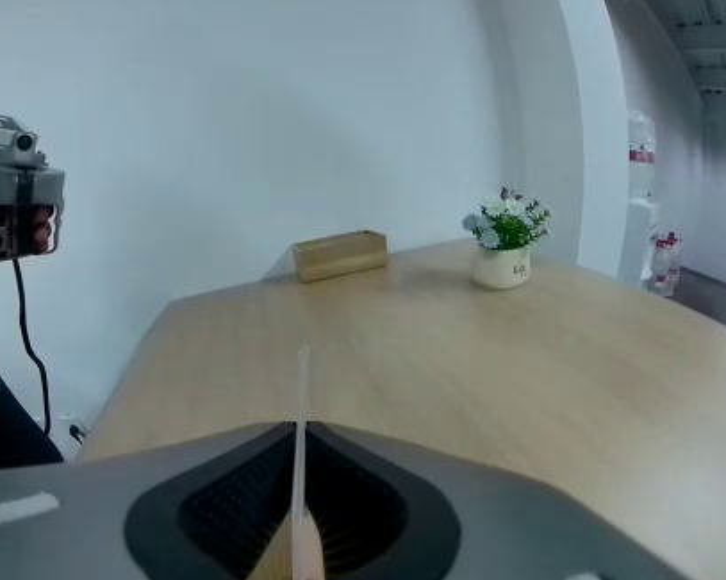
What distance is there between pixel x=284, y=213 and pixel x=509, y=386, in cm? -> 63.8
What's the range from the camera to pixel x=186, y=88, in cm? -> 48.9
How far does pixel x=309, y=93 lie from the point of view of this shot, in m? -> 0.620
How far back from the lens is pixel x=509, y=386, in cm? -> 30.0
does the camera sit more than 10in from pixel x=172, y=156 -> yes
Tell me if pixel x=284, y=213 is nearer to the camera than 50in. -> yes
